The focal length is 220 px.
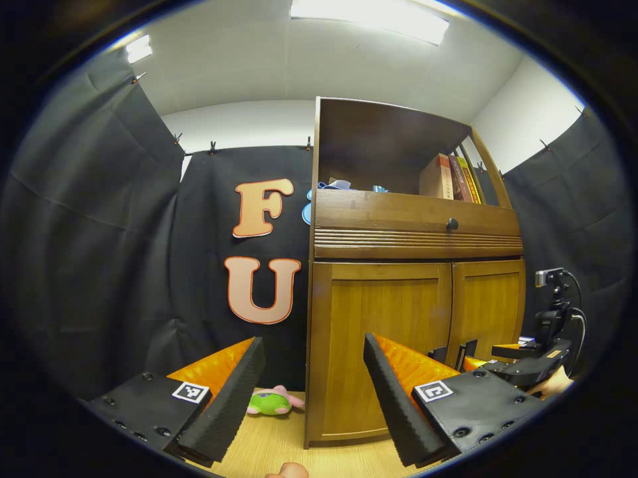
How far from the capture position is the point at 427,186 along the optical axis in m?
0.73

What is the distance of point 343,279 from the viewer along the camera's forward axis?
1.184ft

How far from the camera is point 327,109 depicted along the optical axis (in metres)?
0.63

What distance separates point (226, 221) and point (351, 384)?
2.915 ft

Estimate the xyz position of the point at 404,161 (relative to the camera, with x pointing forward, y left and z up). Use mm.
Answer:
(863, -394, 403)

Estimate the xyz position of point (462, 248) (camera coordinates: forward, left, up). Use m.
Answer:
(0.379, -0.307, -0.022)

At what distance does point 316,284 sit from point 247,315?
622mm

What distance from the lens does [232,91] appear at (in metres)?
1.64

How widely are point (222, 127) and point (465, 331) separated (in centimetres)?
230.1

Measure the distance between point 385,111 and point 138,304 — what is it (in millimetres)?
1233

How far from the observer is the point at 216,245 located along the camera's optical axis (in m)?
0.90

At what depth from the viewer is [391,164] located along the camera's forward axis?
2.885 feet

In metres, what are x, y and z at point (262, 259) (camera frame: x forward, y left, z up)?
(0.880, 0.242, -0.101)

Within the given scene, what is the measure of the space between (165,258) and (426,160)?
1.27 metres

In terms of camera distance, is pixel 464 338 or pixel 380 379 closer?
pixel 380 379

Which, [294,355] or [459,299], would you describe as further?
[294,355]

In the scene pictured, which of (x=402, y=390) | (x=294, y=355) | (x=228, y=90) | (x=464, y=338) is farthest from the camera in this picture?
(x=228, y=90)

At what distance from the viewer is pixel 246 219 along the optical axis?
93.3 cm

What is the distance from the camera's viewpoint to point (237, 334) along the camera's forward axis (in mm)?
811

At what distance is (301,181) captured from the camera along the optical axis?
103.0 cm

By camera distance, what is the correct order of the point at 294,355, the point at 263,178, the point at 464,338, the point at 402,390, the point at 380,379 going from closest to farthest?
1. the point at 402,390
2. the point at 380,379
3. the point at 464,338
4. the point at 294,355
5. the point at 263,178

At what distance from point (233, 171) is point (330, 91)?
165.0 cm

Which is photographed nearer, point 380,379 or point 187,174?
point 380,379
